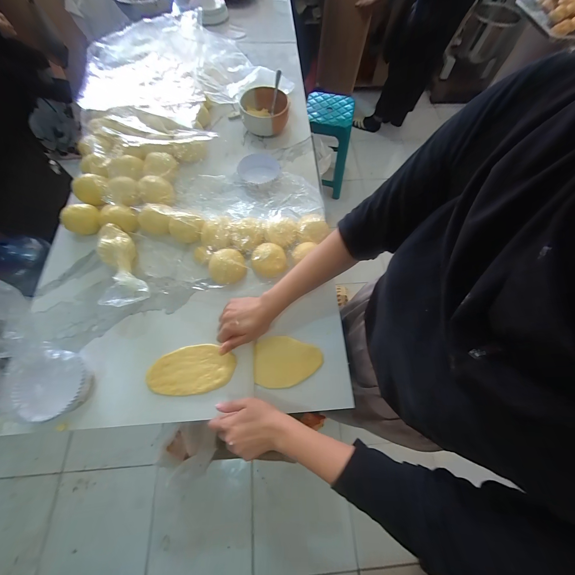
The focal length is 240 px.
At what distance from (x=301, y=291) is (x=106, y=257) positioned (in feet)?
1.247

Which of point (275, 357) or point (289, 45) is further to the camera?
point (289, 45)

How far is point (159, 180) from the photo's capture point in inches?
21.02

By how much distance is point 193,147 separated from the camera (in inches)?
20.71

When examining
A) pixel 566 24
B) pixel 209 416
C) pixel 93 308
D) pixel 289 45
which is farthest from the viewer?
pixel 566 24

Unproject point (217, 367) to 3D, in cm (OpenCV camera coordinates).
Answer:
(-12.5, 14.2, 43.0)

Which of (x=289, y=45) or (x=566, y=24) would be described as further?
(x=566, y=24)

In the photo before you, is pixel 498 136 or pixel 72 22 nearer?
pixel 498 136

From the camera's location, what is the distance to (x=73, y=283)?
48.0 centimetres

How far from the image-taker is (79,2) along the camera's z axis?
4.658ft

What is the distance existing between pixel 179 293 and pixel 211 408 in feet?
0.730

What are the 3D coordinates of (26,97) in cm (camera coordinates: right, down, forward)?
(-135.9, -98.9, 125.6)

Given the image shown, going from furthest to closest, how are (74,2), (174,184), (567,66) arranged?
(74,2)
(174,184)
(567,66)

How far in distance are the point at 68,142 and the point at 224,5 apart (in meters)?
1.273

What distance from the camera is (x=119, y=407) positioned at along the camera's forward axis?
40.5cm

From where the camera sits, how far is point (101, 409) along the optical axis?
0.400m

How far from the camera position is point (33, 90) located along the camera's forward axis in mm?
1248

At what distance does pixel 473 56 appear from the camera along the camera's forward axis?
5.495 ft

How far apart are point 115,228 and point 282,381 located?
1.474ft

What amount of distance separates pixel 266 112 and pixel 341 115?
31.68 inches

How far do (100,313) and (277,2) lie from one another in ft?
4.377

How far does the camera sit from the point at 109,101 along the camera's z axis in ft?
1.982

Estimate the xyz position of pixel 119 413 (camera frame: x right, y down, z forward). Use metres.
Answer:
(-0.277, 0.209, 0.400)
